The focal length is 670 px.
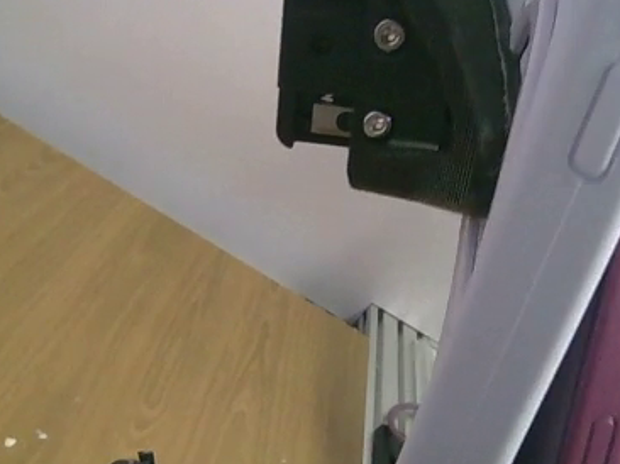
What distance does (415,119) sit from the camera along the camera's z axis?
162 millimetres

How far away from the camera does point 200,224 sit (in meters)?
0.790

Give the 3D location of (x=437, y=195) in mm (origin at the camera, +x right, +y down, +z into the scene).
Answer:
(27, -8, 144)

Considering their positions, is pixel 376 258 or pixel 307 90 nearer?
pixel 307 90

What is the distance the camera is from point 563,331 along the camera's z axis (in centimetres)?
6.7

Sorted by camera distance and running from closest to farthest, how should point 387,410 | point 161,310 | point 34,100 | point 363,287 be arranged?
1. point 161,310
2. point 387,410
3. point 34,100
4. point 363,287

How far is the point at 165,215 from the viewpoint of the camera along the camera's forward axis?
727 millimetres

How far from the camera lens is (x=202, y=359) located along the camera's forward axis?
58.1 centimetres

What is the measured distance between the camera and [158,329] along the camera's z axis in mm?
580

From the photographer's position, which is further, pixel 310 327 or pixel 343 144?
pixel 310 327

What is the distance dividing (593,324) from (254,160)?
0.693 meters

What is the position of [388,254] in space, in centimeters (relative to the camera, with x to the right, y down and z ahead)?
(9.3, 2.8, 79.5)

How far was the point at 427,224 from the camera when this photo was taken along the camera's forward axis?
775 millimetres

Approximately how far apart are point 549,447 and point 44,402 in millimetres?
445

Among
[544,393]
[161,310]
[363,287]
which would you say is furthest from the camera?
[363,287]

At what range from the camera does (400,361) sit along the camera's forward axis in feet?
2.521

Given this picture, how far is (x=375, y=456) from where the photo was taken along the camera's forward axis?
2.000ft

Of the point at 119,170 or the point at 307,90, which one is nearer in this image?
the point at 307,90

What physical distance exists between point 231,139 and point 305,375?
0.274 metres

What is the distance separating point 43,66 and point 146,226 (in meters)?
0.216

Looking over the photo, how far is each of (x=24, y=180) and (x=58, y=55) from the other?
166 mm

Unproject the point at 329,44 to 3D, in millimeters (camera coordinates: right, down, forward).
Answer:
(5, -48, 172)

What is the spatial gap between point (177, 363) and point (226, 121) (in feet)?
0.959
